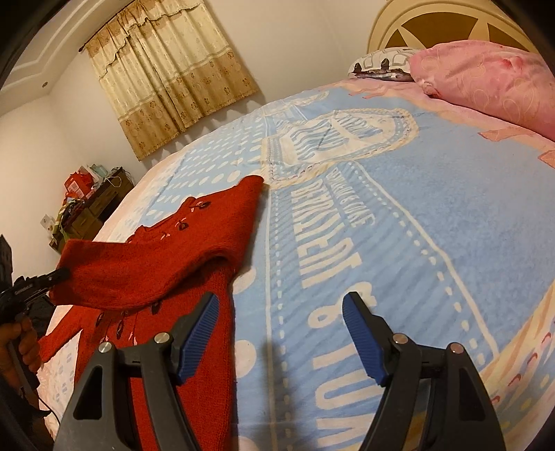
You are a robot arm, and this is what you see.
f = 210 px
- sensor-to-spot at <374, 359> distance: 6.5 cm
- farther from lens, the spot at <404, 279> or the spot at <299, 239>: the spot at <299, 239>
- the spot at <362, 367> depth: 8.7 cm
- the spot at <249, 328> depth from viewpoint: 14.6 cm
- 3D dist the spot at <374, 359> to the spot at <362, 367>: 3.0 cm
